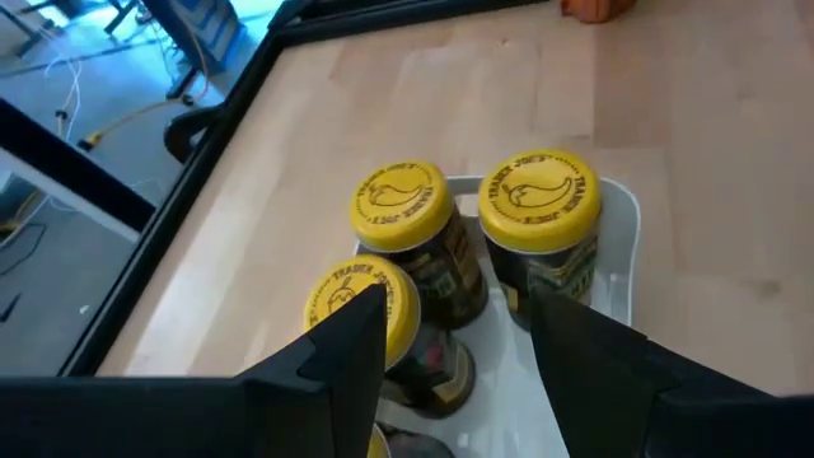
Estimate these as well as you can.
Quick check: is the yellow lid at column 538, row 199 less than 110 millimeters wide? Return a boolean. true
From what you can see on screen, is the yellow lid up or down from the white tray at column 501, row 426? up
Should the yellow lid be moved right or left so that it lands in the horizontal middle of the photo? left
